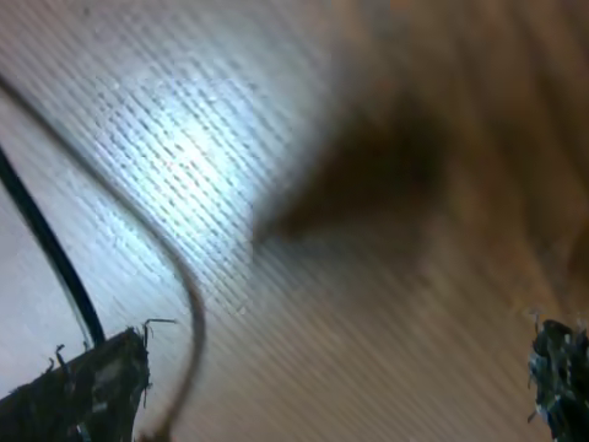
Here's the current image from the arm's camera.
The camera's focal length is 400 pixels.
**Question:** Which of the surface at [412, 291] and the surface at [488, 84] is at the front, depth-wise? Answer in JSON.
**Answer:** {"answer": "surface at [488, 84]"}

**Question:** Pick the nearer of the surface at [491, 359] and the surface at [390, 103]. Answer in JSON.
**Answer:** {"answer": "surface at [390, 103]"}

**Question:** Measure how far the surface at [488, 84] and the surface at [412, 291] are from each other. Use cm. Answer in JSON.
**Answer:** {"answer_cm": 6.3}

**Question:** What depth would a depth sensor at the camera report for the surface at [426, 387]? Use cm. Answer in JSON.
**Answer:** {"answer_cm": 13.6}

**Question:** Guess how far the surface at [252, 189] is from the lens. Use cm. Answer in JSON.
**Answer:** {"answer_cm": 11.9}

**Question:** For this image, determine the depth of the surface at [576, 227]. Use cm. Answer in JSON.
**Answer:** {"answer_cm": 10.1}

